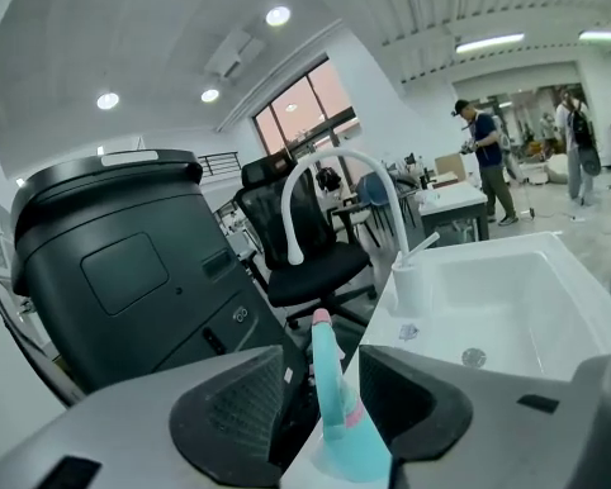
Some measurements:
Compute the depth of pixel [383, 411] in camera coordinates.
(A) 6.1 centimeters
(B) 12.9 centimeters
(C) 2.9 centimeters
(A)
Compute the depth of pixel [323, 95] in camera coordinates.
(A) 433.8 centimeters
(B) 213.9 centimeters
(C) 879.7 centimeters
(A)
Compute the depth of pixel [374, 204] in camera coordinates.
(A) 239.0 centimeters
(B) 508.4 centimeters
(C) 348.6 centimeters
(A)
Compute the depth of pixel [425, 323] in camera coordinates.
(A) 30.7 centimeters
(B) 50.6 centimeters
(A)
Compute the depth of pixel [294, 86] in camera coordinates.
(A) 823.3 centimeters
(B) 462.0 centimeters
(B)
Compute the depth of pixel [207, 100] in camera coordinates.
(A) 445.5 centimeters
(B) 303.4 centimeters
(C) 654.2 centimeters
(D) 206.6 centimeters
(A)
